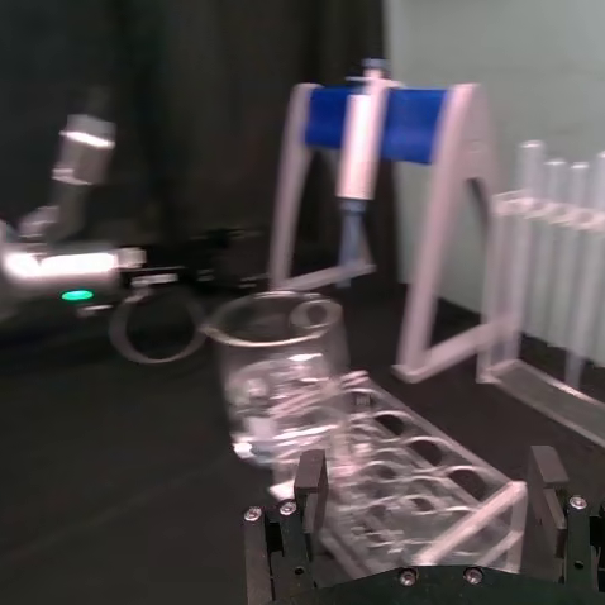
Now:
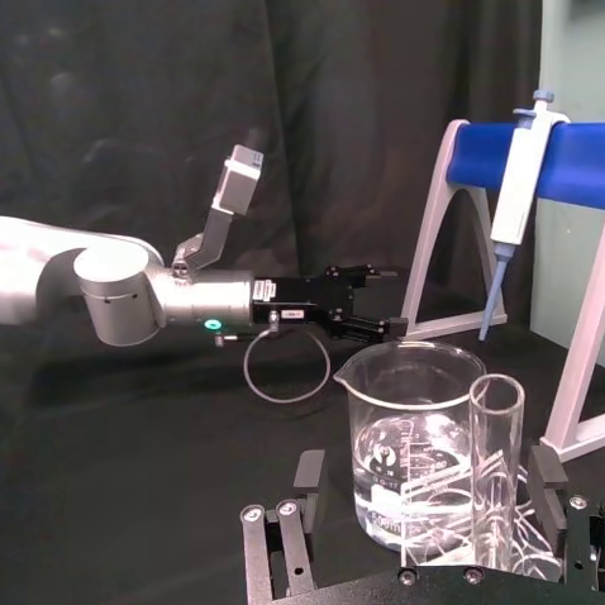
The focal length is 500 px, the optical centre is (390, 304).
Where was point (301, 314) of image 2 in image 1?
[174, 278]
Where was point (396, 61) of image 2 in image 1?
[246, 19]
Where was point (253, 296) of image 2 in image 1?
[119, 265]
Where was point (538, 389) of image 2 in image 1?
[395, 326]
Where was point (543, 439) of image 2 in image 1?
[395, 366]
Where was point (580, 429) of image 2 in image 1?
[429, 354]
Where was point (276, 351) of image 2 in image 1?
[150, 318]
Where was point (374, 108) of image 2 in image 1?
[227, 68]
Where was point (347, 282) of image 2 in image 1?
[213, 244]
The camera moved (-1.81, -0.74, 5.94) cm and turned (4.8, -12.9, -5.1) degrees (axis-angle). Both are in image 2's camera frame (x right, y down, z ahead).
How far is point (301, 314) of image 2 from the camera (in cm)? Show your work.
In image 1: (174, 278)
Lens distortion: small
With the camera's turn undone = (174, 278) rotated by (-4.8, 12.9, 5.1) degrees = (299, 307)
Shift in y = 307 − 314 = -7 px, too small to triangulate
Estimated depth ≈ 47.9 cm
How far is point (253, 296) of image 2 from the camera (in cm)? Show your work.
In image 1: (119, 265)
Lens distortion: small
With the camera's turn undone = (119, 265) rotated by (-4.8, 12.9, 5.1) degrees = (254, 292)
Shift in y = 292 − 296 = -4 px, too small to triangulate
Estimated depth ≈ 47.1 cm
